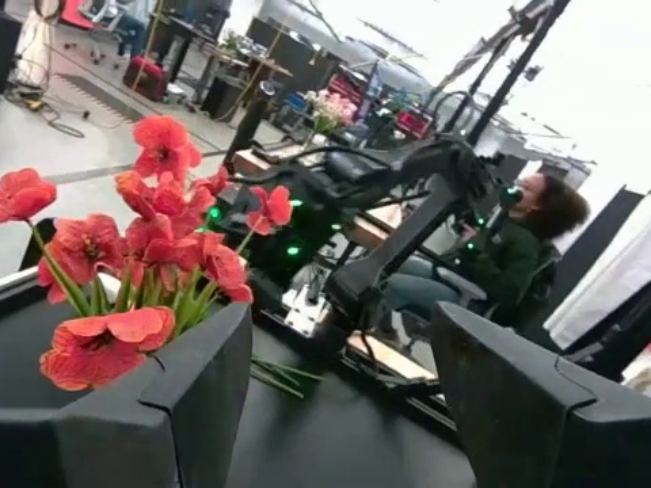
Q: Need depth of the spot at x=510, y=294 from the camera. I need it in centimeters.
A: 210
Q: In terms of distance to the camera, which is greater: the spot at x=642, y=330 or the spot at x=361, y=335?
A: spot at x=361, y=335
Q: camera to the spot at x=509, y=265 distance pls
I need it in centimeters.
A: 209
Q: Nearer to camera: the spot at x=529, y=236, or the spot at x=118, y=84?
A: spot at x=529, y=236
